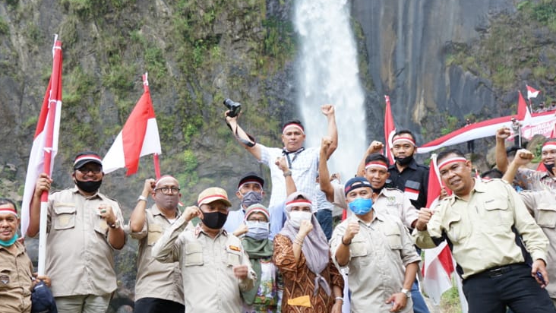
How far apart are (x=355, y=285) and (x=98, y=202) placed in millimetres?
2179

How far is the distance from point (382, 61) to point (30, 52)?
1434cm

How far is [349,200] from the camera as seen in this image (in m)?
5.01

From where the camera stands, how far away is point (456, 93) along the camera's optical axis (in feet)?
81.8

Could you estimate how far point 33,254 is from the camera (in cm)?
1778

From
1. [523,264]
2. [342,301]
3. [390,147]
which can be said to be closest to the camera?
[523,264]

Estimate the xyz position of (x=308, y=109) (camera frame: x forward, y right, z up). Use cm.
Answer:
(2385, 112, 176)

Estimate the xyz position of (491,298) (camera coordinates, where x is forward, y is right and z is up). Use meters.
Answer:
(4.25, 1.42, -0.96)

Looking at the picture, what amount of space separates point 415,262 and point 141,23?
2190 centimetres

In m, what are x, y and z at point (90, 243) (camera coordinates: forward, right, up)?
(4.72, -1.49, -0.69)

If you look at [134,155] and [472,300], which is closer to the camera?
[472,300]

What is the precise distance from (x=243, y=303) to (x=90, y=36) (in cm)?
2200

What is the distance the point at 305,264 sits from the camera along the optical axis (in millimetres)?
4889

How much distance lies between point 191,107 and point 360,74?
6778 mm

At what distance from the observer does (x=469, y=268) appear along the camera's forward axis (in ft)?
14.3

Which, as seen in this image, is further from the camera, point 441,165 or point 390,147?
point 390,147

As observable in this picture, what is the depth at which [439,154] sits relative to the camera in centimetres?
483

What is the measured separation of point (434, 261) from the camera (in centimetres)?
555

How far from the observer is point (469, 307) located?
4.37 m

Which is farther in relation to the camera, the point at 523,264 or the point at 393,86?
the point at 393,86

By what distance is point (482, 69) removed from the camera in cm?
2495

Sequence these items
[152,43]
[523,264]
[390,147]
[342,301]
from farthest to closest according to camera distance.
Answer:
[152,43], [390,147], [342,301], [523,264]

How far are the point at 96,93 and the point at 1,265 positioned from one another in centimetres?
2092
